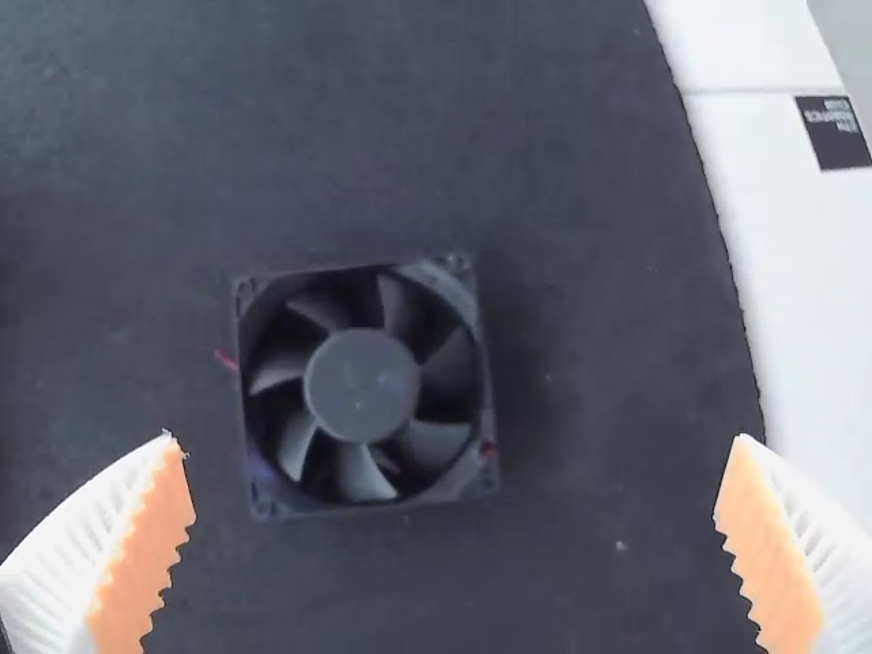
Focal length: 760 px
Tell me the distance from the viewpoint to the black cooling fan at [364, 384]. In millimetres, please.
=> Approximately 276 millimetres
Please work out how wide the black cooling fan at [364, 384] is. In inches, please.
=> Approximately 3.6 inches
